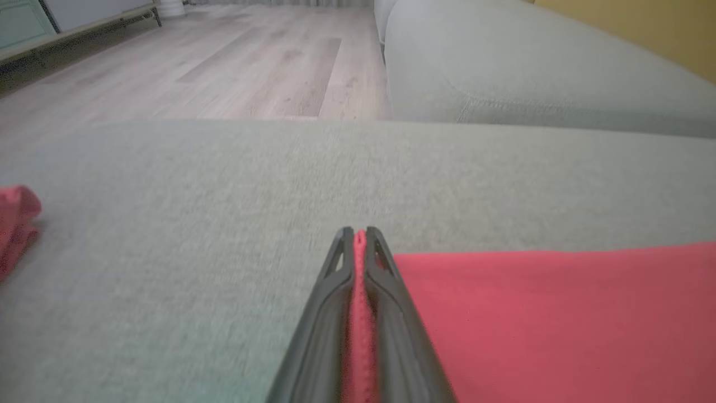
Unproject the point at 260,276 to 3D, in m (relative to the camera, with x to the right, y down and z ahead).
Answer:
(-0.041, 0.026, 0.114)

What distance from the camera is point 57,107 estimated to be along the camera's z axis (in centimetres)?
105.8

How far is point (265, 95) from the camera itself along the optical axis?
1156 mm

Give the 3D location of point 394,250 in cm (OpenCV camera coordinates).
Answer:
(1.6, 1.6, 12.3)

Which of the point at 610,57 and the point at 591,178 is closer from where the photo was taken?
the point at 591,178

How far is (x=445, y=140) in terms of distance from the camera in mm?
204

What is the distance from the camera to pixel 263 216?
0.140 meters

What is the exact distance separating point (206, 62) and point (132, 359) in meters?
1.769

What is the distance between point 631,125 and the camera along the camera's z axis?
0.373 m

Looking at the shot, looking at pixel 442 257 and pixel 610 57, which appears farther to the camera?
pixel 610 57

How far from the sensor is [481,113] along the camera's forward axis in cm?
38.1

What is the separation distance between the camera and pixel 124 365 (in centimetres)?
9.0

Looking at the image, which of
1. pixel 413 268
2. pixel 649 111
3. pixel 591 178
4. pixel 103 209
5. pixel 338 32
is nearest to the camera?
pixel 413 268

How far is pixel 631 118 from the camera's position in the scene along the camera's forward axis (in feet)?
1.217

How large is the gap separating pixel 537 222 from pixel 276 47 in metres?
1.962

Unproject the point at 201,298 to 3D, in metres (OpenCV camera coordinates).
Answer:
(-0.062, 0.033, 0.107)

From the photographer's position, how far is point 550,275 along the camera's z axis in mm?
112

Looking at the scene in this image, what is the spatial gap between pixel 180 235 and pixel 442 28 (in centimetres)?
70.2

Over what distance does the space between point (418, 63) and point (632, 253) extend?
560 millimetres

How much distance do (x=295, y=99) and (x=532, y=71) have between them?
0.936m

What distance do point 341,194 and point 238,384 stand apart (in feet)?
0.321

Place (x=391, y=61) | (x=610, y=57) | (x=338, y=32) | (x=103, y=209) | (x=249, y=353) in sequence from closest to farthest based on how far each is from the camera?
(x=249, y=353) < (x=103, y=209) < (x=610, y=57) < (x=391, y=61) < (x=338, y=32)
